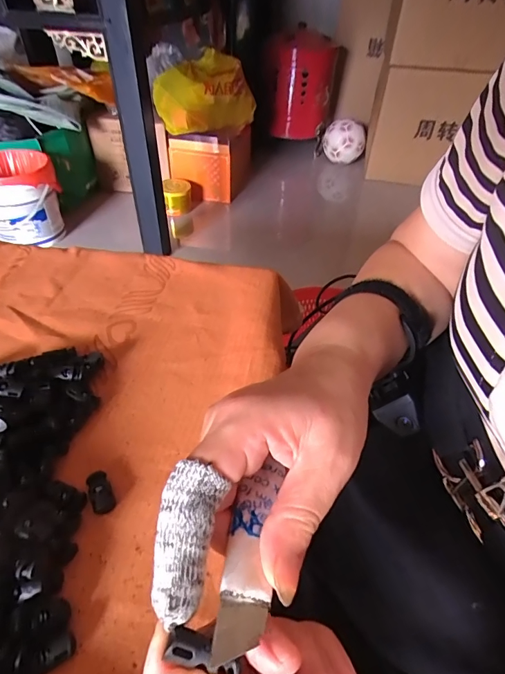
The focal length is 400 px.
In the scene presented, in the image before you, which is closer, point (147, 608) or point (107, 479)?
point (147, 608)

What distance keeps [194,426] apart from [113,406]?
0.071 metres

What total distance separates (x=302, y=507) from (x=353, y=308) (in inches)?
5.75

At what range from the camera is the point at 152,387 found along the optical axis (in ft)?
1.115

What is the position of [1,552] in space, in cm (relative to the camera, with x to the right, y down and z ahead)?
(-13.6, 11.6, 21.5)

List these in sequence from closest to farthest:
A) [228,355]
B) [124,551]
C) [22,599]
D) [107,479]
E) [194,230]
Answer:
[22,599] < [124,551] < [107,479] < [228,355] < [194,230]

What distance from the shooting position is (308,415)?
0.175 meters

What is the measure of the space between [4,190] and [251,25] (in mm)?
1321

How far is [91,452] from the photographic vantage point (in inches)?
11.45

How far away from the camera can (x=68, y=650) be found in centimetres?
20.4

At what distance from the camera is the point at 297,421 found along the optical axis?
172 mm

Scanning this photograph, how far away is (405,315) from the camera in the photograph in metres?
0.276

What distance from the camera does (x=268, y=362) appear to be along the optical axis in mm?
356

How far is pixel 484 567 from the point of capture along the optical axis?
0.751 feet

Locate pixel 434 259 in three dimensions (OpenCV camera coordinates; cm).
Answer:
(14.3, -6.1, 31.4)

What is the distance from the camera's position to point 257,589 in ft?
0.486

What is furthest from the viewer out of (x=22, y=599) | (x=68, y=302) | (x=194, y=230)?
(x=194, y=230)

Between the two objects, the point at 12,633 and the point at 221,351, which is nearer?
the point at 12,633

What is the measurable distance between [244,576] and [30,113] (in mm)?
1644

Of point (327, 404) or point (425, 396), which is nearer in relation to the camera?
point (327, 404)

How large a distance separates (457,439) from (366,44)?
2536 mm

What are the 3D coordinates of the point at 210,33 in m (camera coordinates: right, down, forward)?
(-0.165, -1.195, 1.563)

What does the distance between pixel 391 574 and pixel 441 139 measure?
2029mm
